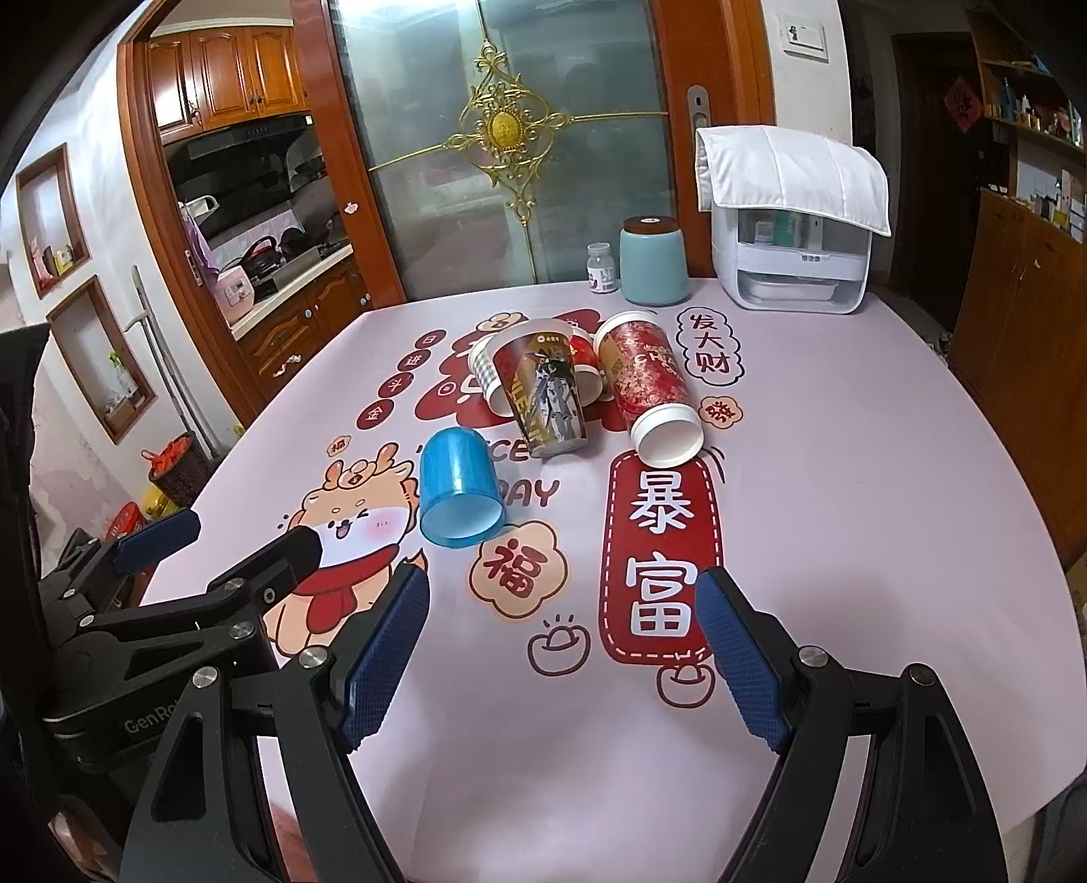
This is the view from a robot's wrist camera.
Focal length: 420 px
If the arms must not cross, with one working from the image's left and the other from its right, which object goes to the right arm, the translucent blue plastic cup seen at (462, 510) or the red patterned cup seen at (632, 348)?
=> The red patterned cup
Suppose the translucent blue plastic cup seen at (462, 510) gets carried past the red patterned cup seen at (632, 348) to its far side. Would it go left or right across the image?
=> Right
